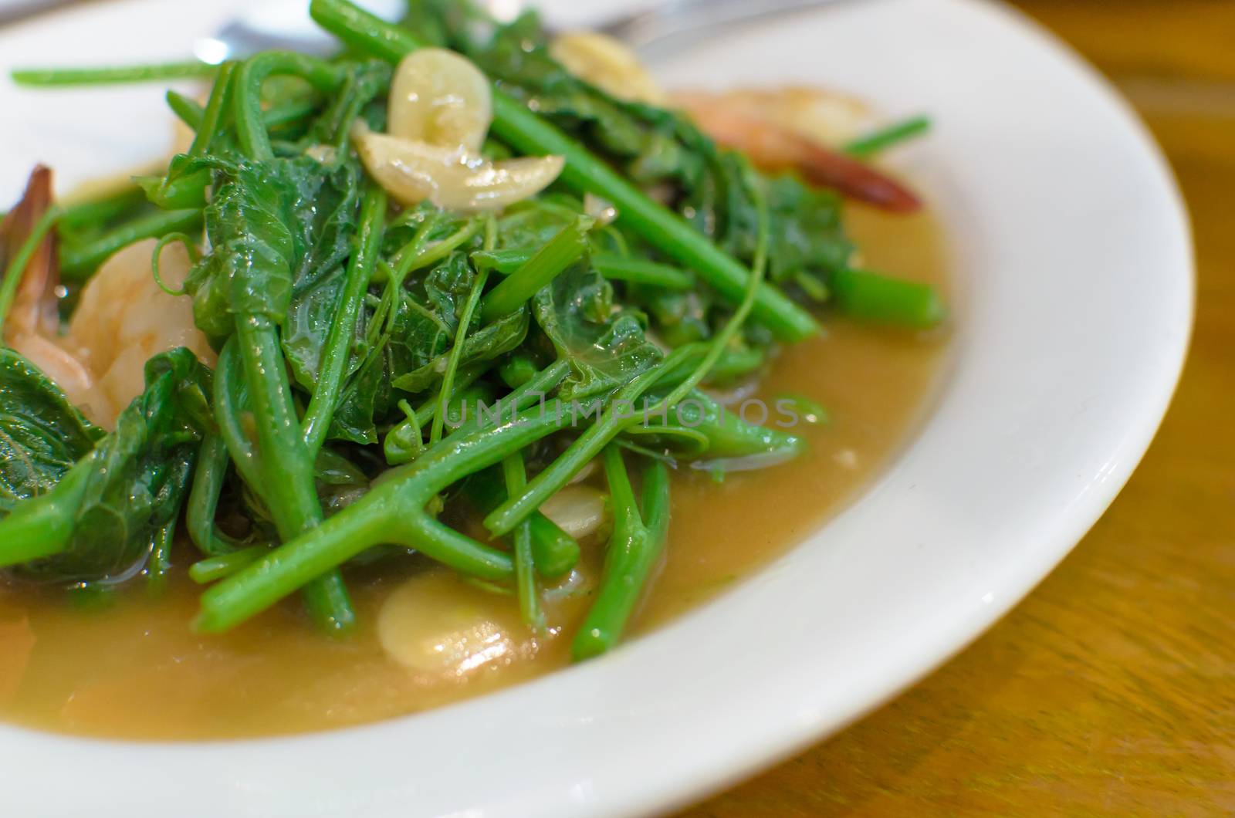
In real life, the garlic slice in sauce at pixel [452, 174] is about 3 cm long.
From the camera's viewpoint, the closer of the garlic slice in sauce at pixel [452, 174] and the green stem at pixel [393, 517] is the green stem.
